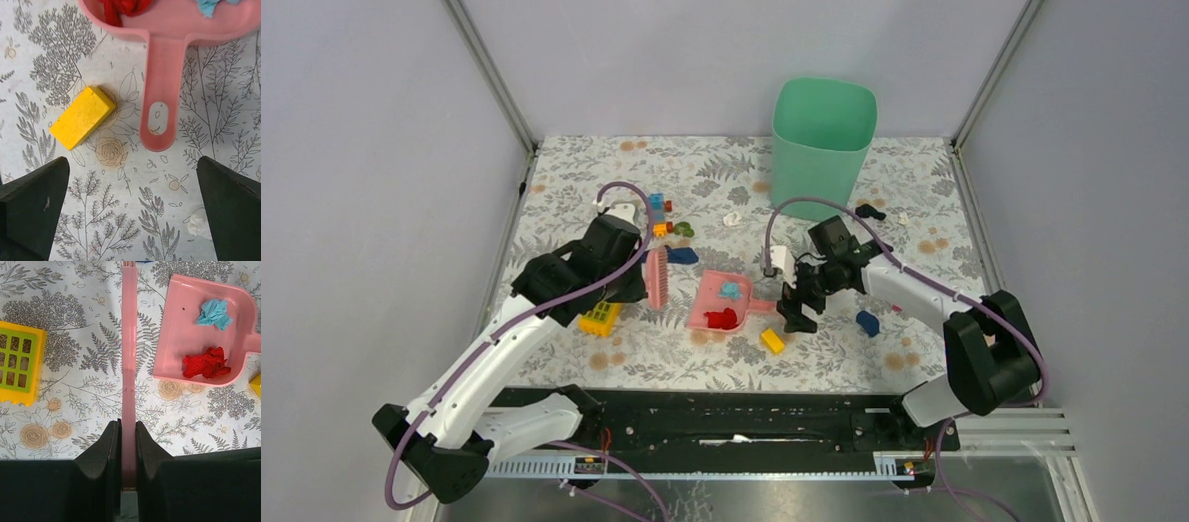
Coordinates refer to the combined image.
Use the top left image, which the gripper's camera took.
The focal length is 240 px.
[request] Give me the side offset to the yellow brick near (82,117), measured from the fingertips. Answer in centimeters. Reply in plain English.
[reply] Taken left-right from the claw, the yellow brick near (82,117) is located 4.0 centimeters left.
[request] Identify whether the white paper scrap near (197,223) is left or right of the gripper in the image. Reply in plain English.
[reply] For alignment with the white paper scrap near (197,223), the direction of travel is right.
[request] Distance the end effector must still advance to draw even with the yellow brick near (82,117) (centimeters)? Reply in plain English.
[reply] To be level with the yellow brick near (82,117), the gripper must still advance 4.7 centimeters.
